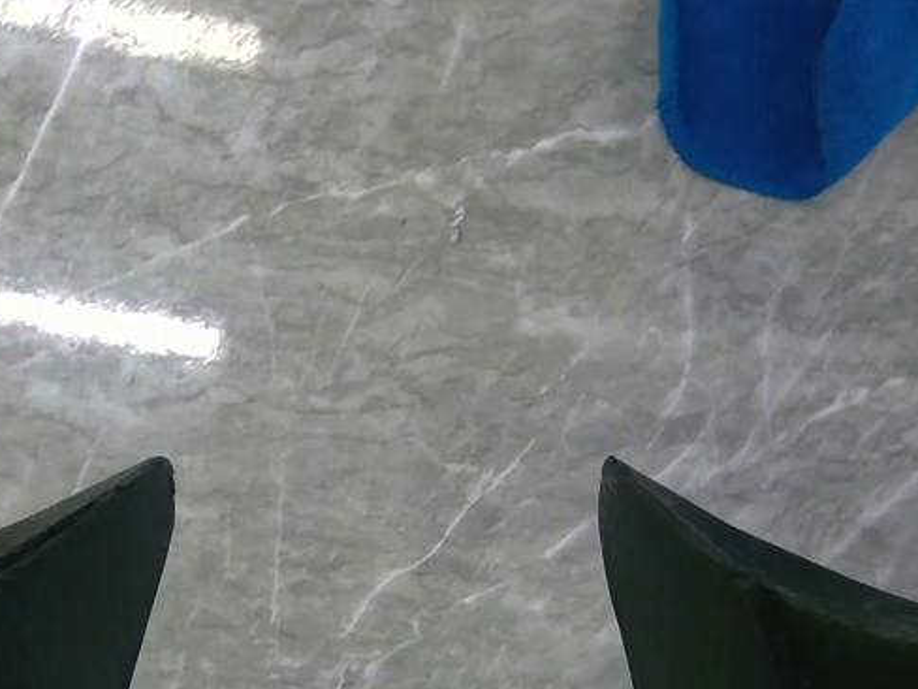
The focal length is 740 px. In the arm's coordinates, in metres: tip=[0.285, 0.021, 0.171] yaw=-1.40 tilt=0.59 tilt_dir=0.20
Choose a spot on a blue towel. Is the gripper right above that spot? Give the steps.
Blue towel: at (800, 42)
Spot straight below the gripper: (408, 318)
Error right in the picture ≈ 0.144 m
Error up in the picture ≈ 0.104 m
Picture right, in the arm's axes = (cos(yaw), sin(yaw)) = (cos(-1.40), sin(-1.40)) = (0.170, -0.985)
Picture up, in the arm's axes = (-sin(yaw), cos(yaw)) = (0.985, 0.170)
Move = error right * picture right + error up * picture up = 0.144 * (0.170, -0.985) + 0.104 * (0.985, 0.170) = (0.127, -0.124) m
Target = tip + move = (0.285, 0.021) + (0.127, -0.124) = (0.412, -0.103) m
Length of the move = sqrt(0.127^2 + (-0.124)^2) = 0.177 m
Lined up (within 0.02 m)? 0.177 >= 0.02, so no
